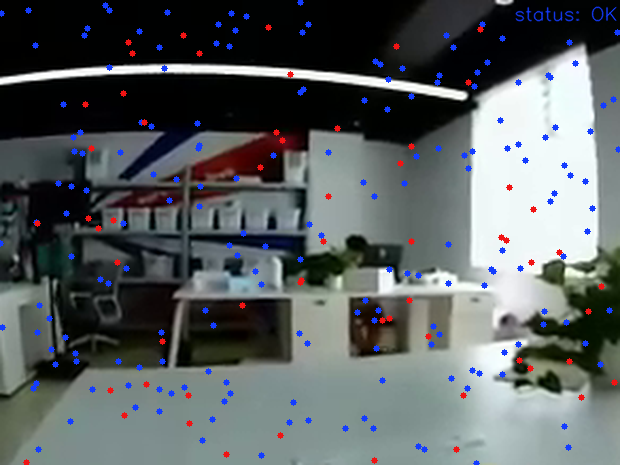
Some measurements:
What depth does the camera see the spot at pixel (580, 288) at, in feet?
2.7
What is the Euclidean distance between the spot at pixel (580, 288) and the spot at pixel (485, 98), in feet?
12.9
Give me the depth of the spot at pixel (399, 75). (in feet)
15.1
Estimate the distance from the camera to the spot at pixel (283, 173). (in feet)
16.4
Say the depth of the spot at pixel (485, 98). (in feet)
14.0
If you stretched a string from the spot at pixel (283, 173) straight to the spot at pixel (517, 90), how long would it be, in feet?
8.7
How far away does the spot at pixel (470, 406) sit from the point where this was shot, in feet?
2.4
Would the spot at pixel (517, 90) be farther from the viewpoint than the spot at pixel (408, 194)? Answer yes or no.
no
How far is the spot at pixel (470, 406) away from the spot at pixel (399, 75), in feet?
14.5
